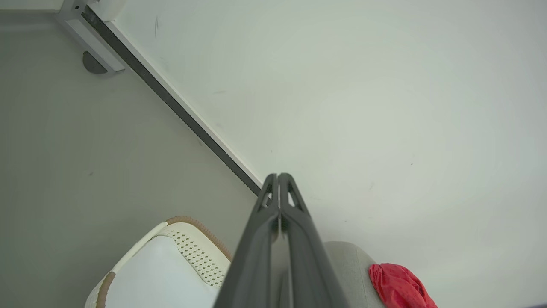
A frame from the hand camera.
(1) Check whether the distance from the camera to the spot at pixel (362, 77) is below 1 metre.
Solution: Yes
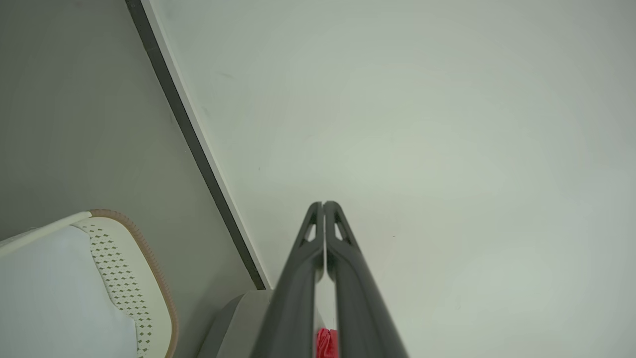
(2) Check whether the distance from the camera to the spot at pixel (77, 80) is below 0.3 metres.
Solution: No
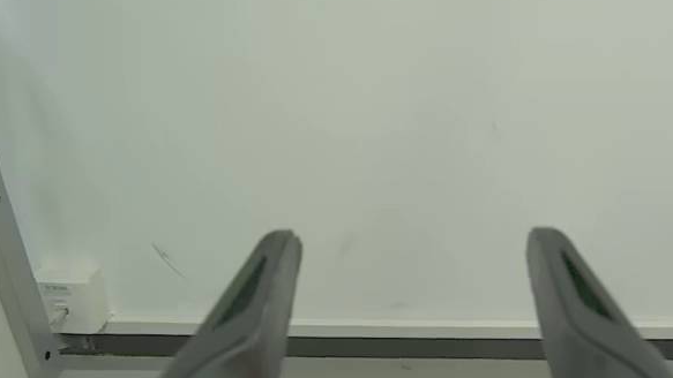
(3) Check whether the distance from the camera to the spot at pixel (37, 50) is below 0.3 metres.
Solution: No
